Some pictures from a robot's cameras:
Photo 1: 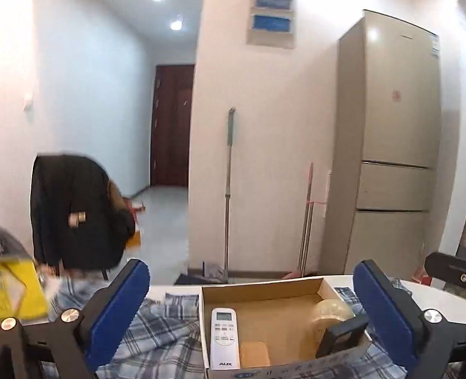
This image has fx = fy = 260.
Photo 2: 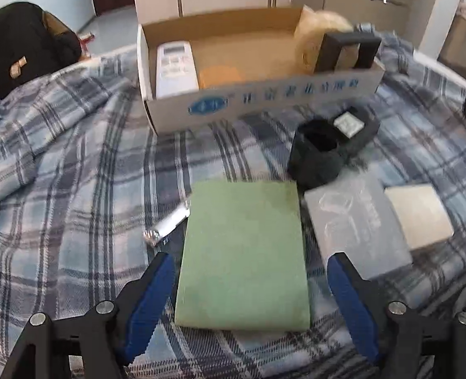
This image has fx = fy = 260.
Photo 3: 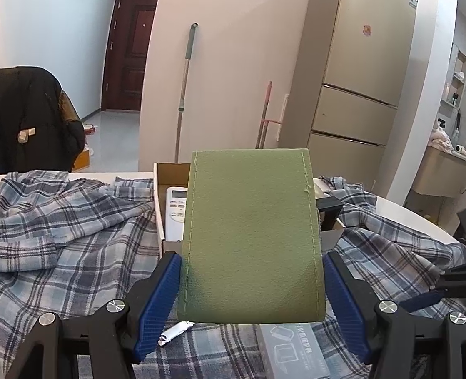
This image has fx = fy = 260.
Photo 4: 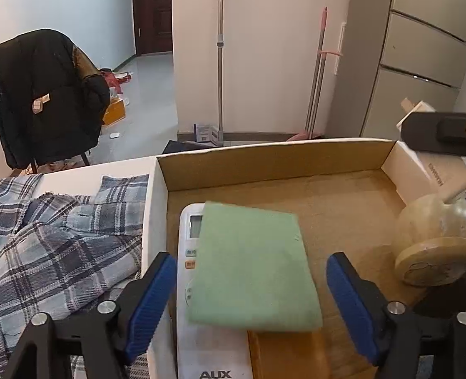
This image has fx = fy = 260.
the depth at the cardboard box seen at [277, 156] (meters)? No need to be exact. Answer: That's 0.2 m.
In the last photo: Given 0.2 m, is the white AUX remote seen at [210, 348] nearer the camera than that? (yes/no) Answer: yes
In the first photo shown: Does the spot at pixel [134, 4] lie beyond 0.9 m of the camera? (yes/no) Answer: yes
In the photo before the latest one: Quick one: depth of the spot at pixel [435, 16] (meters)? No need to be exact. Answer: Looks like 1.0 m.
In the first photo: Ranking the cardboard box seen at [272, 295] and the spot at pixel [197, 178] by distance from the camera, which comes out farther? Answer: That would be the spot at pixel [197, 178].
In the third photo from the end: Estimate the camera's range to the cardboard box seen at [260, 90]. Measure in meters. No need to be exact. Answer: Around 0.2 m.
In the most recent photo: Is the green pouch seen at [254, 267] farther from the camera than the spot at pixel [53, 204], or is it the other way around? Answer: The spot at pixel [53, 204] is farther.
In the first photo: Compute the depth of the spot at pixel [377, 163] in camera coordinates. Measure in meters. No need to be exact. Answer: Somewhere near 1.1 m.
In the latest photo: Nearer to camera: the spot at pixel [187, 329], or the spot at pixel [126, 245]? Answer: The spot at pixel [187, 329] sits closer.
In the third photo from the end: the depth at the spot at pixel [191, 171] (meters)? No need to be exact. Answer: 0.2 m.
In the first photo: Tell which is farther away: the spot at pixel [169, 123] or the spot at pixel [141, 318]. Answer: The spot at pixel [169, 123] lies farther out.
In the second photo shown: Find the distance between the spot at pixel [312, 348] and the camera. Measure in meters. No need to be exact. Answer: Roughly 0.1 m from the viewpoint.
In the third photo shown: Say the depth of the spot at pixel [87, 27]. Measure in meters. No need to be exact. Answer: Its depth is about 2.5 m.
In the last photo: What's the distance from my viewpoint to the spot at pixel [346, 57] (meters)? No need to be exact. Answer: Approximately 1.2 m.
